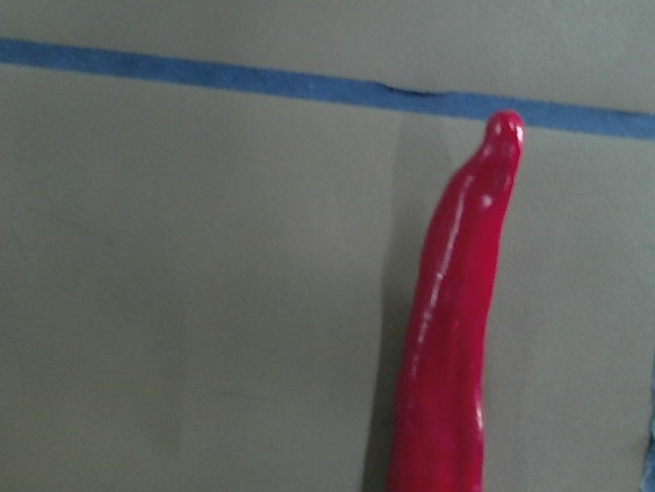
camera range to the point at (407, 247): 19.1 centimeters
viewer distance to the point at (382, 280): 19.0 centimeters
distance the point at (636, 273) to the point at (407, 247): 7.9 centimeters
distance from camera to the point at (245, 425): 18.9 centimeters
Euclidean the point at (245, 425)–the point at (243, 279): 5.0 centimeters
